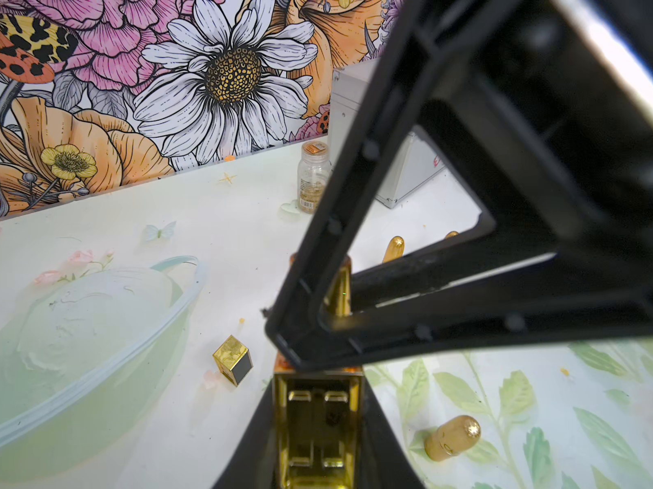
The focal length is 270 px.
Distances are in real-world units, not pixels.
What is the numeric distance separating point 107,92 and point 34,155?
0.138 meters

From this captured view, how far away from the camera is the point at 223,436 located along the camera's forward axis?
24.0cm

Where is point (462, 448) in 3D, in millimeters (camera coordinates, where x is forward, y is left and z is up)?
(204, -97, -137)

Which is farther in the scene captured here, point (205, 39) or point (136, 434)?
point (205, 39)

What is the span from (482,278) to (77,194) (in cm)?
60.7

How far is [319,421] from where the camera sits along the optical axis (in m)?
0.075

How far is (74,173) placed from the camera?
0.432 meters

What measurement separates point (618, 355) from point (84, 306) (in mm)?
604

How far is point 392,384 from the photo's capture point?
11.03 inches

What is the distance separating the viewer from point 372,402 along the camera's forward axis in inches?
3.21

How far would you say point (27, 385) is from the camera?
0.252m

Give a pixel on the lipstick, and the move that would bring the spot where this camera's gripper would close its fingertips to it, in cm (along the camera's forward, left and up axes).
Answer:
[317, 423], offset (-2.2, 0.0, 0.3)

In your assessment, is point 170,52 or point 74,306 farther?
point 170,52

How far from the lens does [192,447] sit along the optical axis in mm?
234

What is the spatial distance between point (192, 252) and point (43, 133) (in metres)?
0.276

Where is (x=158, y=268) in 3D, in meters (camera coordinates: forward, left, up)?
(0.349, 0.215, -0.029)

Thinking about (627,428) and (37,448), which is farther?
(627,428)

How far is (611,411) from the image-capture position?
0.281 m
